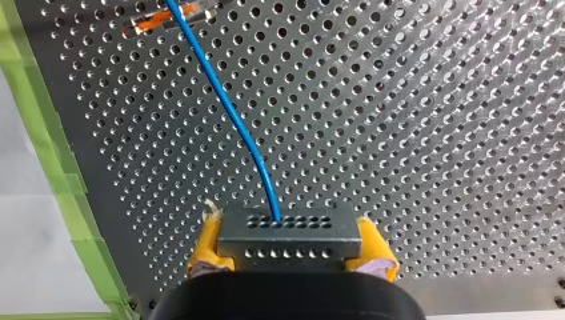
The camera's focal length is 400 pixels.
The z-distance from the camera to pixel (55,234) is 49.6 centimeters.
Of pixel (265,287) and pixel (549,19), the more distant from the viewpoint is pixel (549,19).
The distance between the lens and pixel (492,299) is 47.4 centimeters.
